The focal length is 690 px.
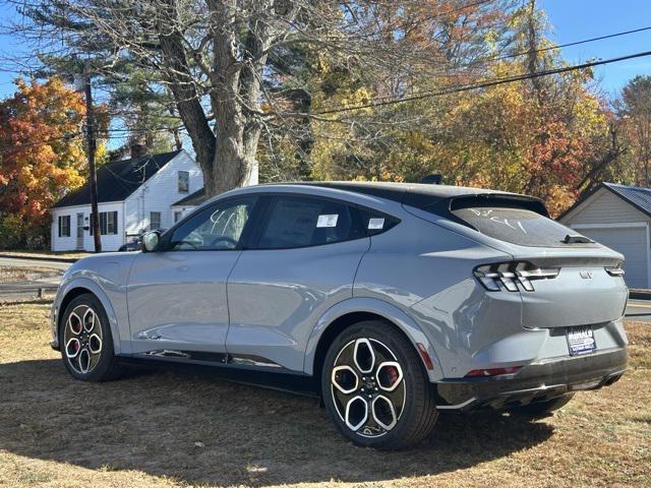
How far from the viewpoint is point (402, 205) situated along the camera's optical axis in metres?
4.55

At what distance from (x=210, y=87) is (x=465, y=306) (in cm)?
913

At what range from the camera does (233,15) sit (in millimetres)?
11281

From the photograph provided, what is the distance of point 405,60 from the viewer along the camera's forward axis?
13.0 meters

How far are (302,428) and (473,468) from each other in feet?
4.33

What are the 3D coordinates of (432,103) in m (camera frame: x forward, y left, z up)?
(21.91, -3.40, 4.46)

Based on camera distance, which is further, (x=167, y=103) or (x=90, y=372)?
(x=167, y=103)

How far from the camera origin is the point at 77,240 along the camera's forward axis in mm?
43531

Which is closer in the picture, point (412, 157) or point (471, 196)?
point (471, 196)

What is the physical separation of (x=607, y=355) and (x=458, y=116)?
22.5 m

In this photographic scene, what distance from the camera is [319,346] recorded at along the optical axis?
15.2 feet

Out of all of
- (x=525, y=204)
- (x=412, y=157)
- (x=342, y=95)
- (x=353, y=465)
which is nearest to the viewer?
(x=353, y=465)

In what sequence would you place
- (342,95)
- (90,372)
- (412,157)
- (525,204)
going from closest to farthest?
(525,204)
(90,372)
(342,95)
(412,157)

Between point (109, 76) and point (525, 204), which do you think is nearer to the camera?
point (525, 204)

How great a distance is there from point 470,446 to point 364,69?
10042 millimetres

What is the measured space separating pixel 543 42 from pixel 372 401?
32798 millimetres

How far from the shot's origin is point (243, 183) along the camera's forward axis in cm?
1263

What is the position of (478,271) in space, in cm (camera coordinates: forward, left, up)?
(398, -88, -16)

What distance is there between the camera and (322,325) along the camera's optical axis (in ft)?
15.0

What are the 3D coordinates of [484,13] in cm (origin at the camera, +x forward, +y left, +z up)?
(3144, -723, 1047)

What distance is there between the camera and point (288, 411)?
5.39m

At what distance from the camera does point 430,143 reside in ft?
92.8

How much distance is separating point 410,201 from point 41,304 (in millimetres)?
10734
